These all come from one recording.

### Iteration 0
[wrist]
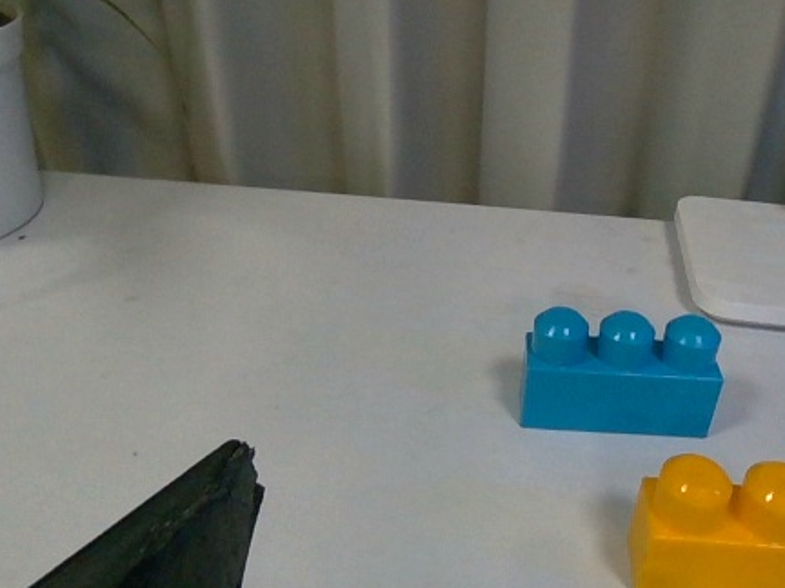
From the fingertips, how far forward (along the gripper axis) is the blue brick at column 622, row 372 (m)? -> about 0.215 m

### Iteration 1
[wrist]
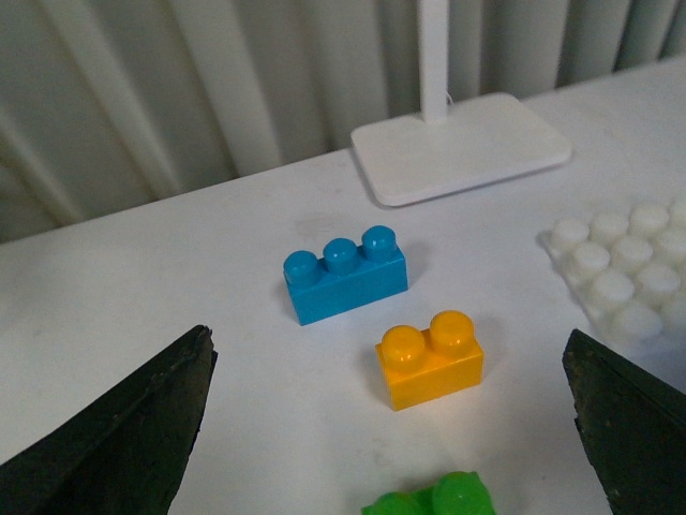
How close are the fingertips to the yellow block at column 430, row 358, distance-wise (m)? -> about 0.177 m
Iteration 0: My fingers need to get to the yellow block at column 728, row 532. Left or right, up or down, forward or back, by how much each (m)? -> right 0.082 m; down 0.131 m; forward 0.117 m
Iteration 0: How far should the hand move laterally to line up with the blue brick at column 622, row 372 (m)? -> right 0.058 m
